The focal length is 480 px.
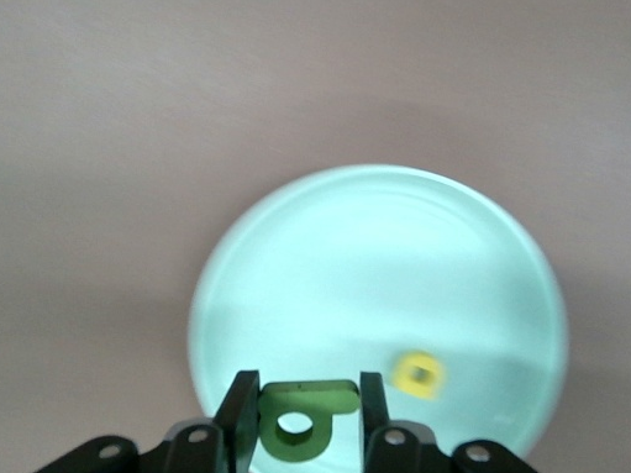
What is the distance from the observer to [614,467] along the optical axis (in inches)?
11.21

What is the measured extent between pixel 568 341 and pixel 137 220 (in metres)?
0.264

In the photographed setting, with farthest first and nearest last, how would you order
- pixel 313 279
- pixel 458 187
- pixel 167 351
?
pixel 167 351 → pixel 313 279 → pixel 458 187

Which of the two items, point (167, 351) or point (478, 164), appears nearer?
point (478, 164)

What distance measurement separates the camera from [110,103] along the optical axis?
27.4 cm

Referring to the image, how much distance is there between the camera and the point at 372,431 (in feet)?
0.401

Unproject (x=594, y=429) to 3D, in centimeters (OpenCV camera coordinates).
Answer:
(17.0, 11.8, 28.2)

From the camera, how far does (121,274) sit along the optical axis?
0.946 ft

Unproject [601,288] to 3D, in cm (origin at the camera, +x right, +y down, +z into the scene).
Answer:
(16.8, 3.1, 27.1)

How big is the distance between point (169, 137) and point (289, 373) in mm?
152

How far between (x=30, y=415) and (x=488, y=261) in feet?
0.959

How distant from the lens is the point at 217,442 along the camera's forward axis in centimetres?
11.7

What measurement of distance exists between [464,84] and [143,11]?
0.598ft

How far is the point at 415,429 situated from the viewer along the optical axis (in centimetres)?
14.2

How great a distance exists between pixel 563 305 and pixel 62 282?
0.297 m

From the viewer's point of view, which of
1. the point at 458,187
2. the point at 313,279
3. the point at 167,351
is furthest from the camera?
the point at 167,351

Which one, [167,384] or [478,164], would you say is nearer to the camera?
[478,164]

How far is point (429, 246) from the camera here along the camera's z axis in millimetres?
266

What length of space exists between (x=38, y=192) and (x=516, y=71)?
281 mm

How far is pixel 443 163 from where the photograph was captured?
0.267 m

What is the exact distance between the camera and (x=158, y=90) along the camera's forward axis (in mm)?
271

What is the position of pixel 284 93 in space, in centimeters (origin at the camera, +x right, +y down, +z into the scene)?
(-1.7, -8.0, 26.7)

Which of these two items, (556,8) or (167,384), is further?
(167,384)
